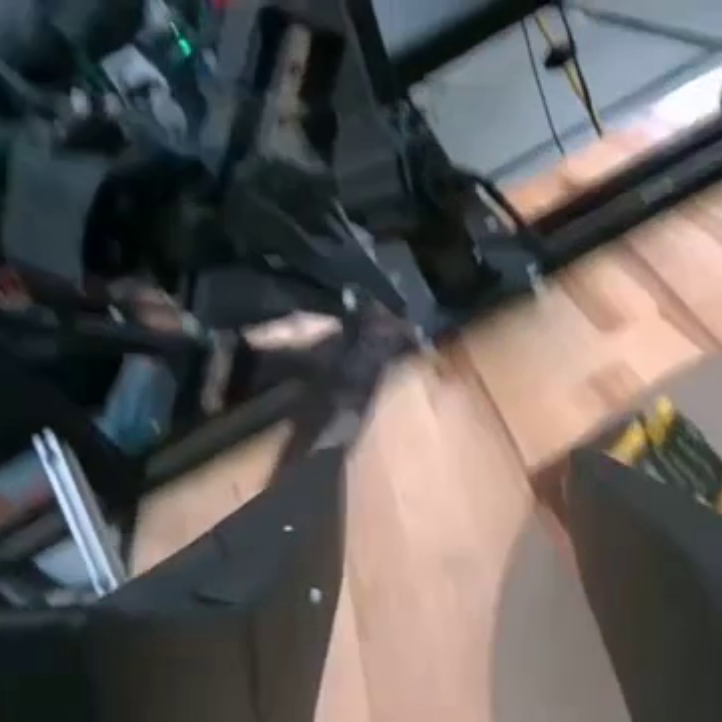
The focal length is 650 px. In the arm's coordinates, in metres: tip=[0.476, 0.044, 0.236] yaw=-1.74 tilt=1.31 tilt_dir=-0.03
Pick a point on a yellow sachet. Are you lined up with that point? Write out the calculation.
Yellow sachet: pixel (678, 460)
Where the gripper would land if it went straight down: below the image
Gap right in the image ≈ 0.042 m
Gap up in the image ≈ 0.134 m
Image right, in the arm's axes = (cos(yaw), sin(yaw)) = (cos(-1.74), sin(-1.74)) = (-0.168, -0.986)
Image up, in the arm's axes = (-sin(yaw), cos(yaw)) = (0.986, -0.168)
Move = gap right · image right + gap up · image up = 0.042 · (-0.168, -0.986) + 0.134 · (0.986, -0.168) = (0.125, -0.064) m
New position = tip + move = (0.476, 0.044) + (0.125, -0.064) = (0.601, -0.020) m
Distance to move = √(0.125² + (-0.064)²) = 0.140 m
Lined up (within 0.02 m)? 0.140 ≥ 0.02, so no
